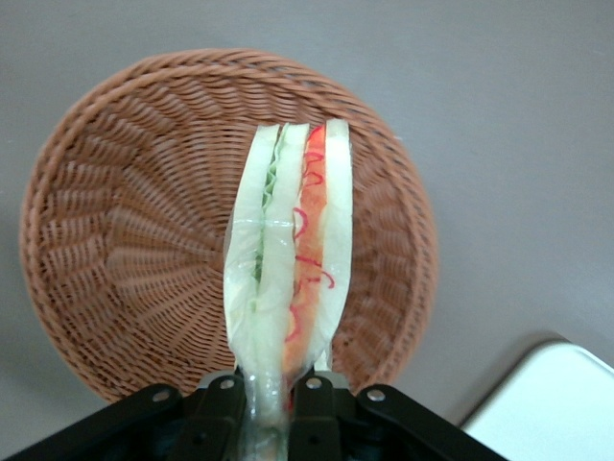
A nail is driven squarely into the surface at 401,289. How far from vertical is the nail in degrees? 66
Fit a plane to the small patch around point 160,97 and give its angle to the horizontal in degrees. 60
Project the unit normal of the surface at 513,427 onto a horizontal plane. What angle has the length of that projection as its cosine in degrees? 90
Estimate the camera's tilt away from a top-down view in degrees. 13
